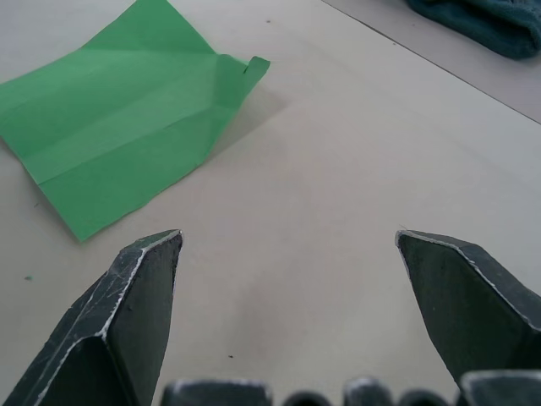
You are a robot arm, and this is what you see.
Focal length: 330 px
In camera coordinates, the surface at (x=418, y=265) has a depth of 3.6 inches.
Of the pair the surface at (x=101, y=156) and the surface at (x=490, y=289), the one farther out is the surface at (x=101, y=156).
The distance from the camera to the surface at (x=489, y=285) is 2.5 inches.
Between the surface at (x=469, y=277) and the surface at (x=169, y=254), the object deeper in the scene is the surface at (x=169, y=254).
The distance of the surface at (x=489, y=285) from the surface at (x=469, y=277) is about 0.2 inches.
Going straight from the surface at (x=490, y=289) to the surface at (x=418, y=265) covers 1.1 inches.
